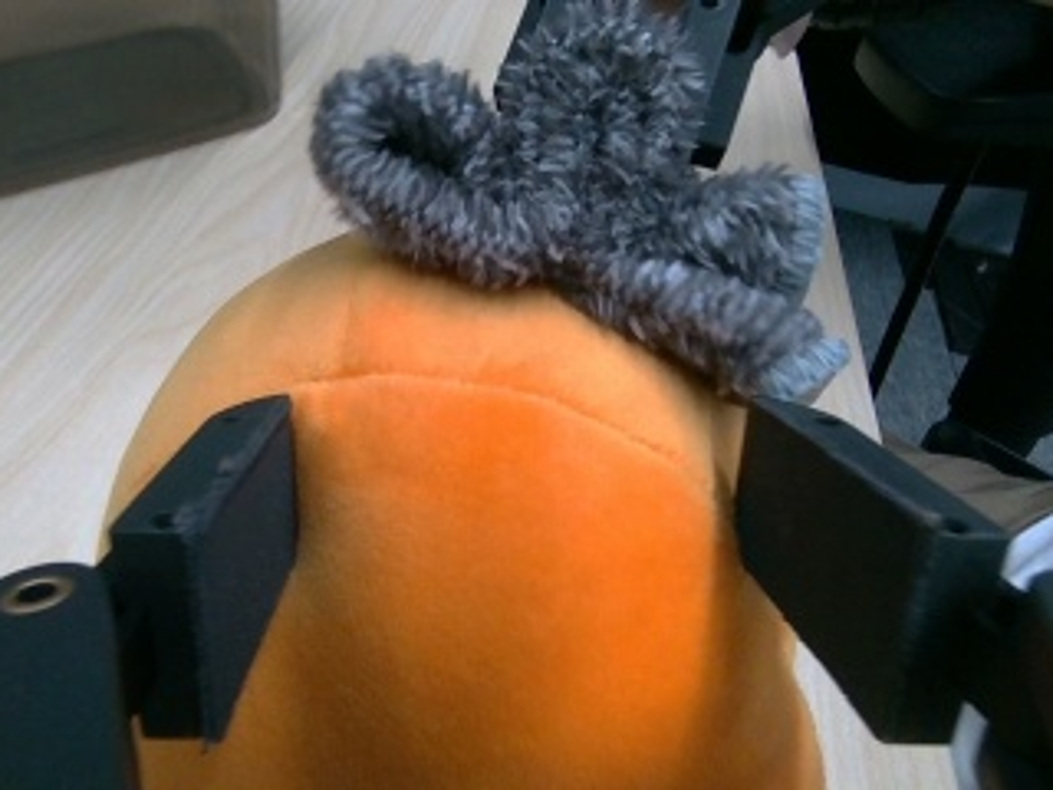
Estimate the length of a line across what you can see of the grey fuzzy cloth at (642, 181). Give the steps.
True size: about 7.3 cm
Opposite edges: (364, 68), (819, 253)
Apparent size = sqrt((819 - 364)^2 + (253 - 68)^2) = 491 px
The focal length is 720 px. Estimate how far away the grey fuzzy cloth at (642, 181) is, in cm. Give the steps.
Distance from the camera = focal length * true size / apparent size = 720 * 7.3 / 491 = 10.7 cm
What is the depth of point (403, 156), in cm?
10.9
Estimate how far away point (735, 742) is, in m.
0.089
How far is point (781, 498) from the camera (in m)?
0.086
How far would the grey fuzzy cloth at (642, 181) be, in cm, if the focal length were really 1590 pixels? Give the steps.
Distance from the camera = focal length * true size / apparent size = 1590 * 7.3 / 491 = 23.6 cm
